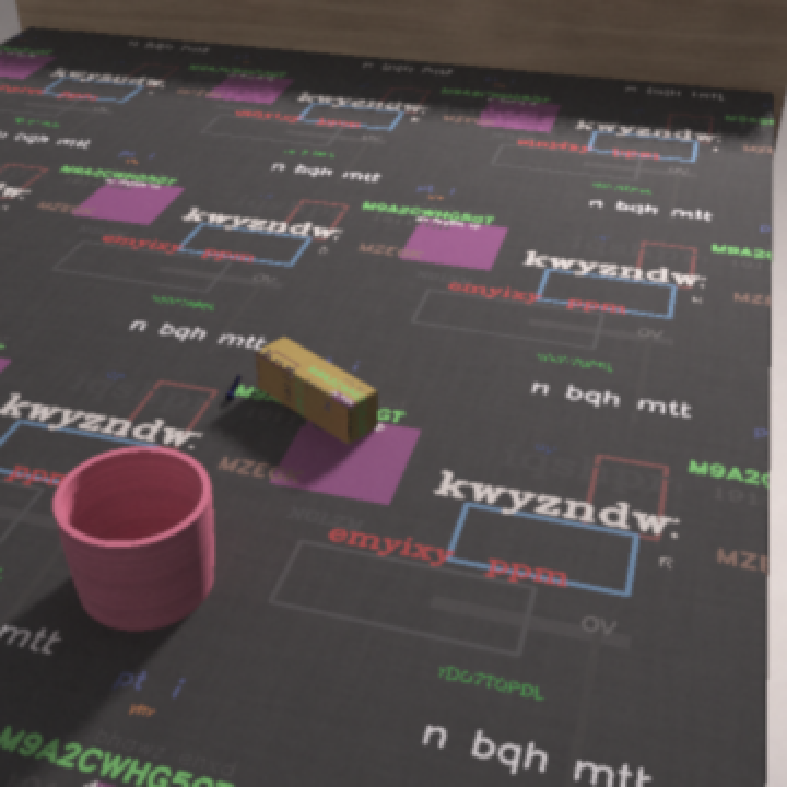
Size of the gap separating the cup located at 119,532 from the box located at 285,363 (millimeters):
95
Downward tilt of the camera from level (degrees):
35
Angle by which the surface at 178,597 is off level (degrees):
85
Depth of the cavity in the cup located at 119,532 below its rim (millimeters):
45
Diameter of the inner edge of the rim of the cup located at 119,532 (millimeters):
56
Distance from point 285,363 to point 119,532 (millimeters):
129
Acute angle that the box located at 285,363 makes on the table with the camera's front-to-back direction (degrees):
45
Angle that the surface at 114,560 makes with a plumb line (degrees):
1
